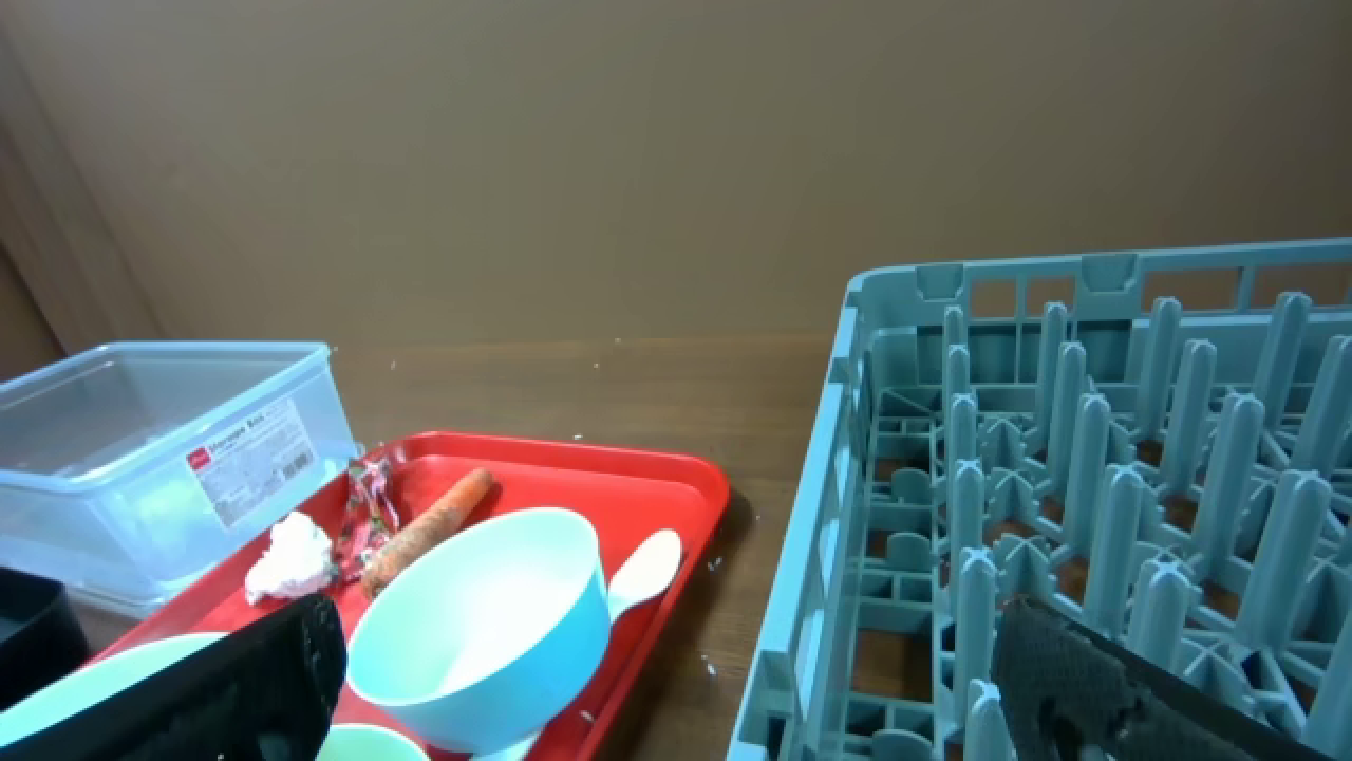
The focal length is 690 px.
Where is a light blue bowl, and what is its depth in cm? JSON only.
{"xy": [480, 637], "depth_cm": 34.4}
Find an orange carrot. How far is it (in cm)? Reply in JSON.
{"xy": [444, 516], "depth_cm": 41.6}
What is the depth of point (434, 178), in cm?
68.2
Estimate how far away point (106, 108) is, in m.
0.767
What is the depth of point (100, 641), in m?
0.405
